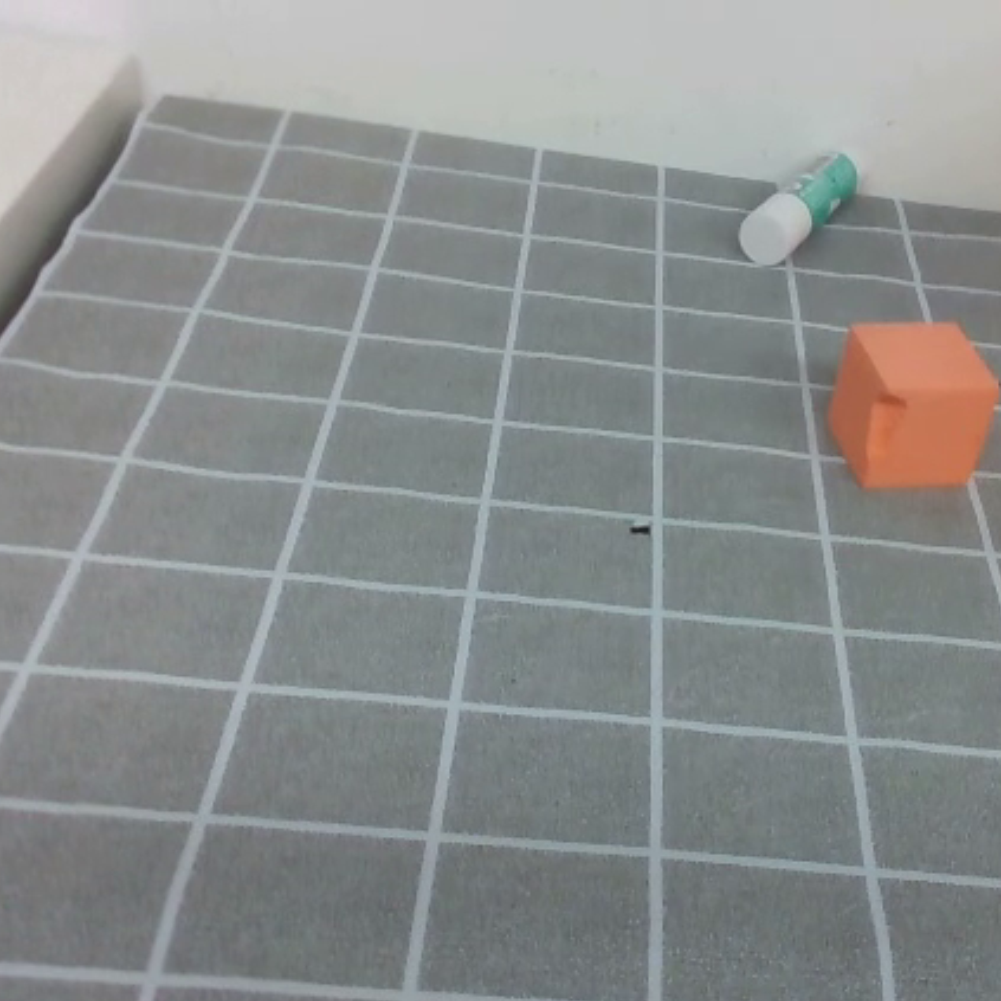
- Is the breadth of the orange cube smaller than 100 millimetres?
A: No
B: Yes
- B: Yes
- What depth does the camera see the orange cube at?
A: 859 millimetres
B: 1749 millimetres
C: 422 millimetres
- C: 422 millimetres
